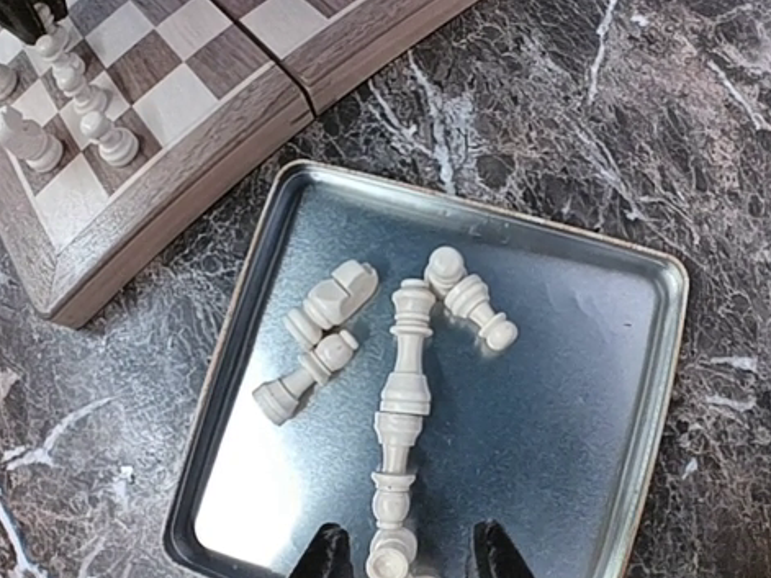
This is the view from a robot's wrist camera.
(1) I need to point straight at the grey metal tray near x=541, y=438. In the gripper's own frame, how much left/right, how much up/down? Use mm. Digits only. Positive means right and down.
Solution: 49, 57
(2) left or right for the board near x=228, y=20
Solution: left
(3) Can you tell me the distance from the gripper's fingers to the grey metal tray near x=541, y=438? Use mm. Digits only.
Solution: 116
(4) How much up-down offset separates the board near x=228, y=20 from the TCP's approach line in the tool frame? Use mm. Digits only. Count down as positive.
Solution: -87
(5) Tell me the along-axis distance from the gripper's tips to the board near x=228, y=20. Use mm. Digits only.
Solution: 188
